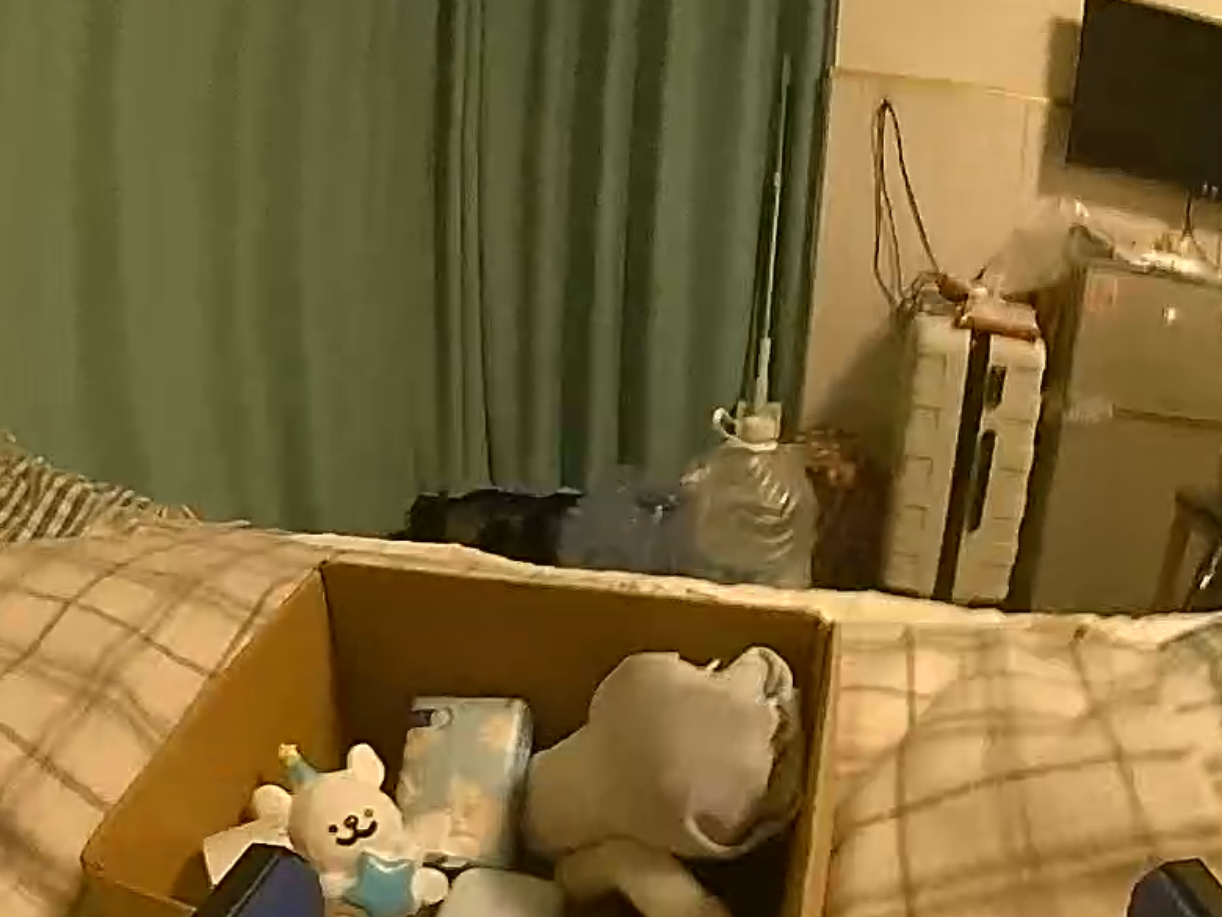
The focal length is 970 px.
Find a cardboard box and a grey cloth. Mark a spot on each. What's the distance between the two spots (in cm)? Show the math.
Cardboard box: at (359, 640), depth ≈ 39.3 cm
Grey cloth: at (682, 761), depth ≈ 31.8 cm
Offset in the image plane ≈ 14.7 cm
Depth offset = 39.3 - 31.8 = 7.5 cm
Straight-line distance = √(offset in the image plane² + depth offset²) = √(14.7² + 7.5²) = 16.5 cm
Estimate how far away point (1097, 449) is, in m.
1.873
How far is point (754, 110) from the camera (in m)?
2.060
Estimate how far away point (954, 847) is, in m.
0.363
